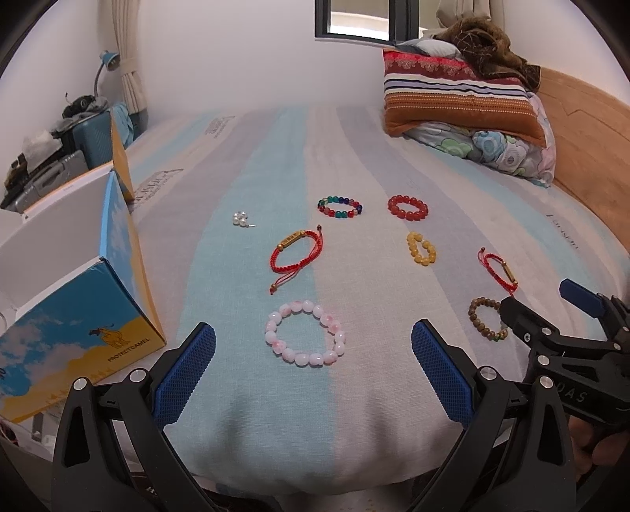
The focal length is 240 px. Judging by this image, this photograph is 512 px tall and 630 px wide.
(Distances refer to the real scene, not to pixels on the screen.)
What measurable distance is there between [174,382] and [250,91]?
131.6 cm

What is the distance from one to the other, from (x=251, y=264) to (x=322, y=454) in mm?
213

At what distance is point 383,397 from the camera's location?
0.169 meters

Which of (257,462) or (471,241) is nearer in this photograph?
(257,462)

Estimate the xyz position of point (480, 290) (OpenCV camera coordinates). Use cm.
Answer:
(21.0, 4.0, 25.1)

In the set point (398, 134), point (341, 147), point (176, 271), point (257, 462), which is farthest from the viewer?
point (398, 134)

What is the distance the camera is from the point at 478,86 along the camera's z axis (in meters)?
0.574

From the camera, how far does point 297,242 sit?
12.10 inches

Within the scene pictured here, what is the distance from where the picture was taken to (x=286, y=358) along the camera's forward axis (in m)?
0.192

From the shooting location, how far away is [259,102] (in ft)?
3.396

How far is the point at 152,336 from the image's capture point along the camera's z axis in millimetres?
178

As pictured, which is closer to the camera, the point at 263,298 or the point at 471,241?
the point at 263,298

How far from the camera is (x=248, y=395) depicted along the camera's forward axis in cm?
17.0

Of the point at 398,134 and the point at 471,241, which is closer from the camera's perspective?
the point at 471,241

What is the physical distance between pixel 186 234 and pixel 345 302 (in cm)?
24.4

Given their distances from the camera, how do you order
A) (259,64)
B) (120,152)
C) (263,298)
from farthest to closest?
(259,64)
(120,152)
(263,298)

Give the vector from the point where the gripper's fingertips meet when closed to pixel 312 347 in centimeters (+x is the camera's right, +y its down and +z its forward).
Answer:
(-0.1, 4.4, 7.4)

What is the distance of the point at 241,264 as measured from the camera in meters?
0.277

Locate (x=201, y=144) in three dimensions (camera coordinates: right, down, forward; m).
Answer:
(-0.402, -0.412, 0.735)

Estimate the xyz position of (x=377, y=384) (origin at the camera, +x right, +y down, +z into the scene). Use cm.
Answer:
(5.3, 10.5, 17.8)

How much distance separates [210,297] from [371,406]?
189 mm

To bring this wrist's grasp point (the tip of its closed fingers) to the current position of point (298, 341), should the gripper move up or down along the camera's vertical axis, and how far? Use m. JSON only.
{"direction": "down", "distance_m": 0.039}

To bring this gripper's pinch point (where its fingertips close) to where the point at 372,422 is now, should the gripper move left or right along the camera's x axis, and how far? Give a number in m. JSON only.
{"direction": "right", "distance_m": 0.047}

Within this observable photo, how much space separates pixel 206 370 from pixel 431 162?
29.21 inches

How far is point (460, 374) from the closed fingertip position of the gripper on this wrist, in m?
0.083

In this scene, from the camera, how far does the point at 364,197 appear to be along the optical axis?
0.412 metres
